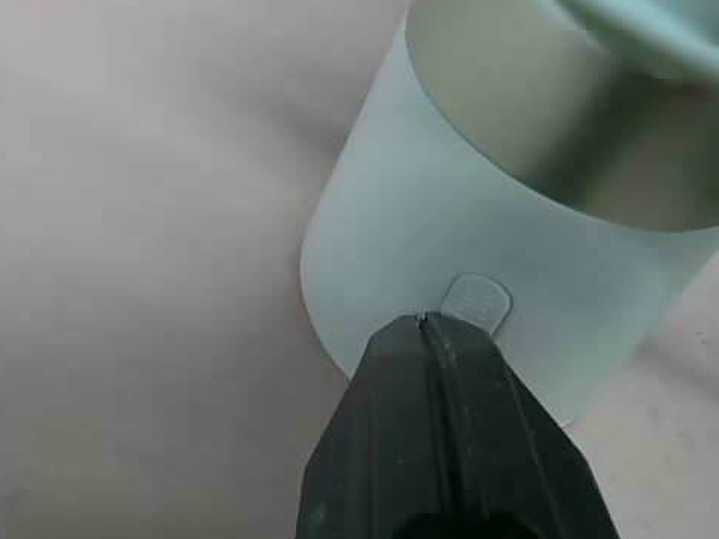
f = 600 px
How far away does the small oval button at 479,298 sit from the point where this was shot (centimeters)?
10.1 cm

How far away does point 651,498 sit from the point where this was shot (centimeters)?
13.0 cm

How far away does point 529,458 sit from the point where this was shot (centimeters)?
6.2 cm

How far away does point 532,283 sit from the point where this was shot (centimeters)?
9.8 cm

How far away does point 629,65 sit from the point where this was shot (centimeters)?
7.1 cm

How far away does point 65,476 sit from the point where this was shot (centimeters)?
10.5 cm

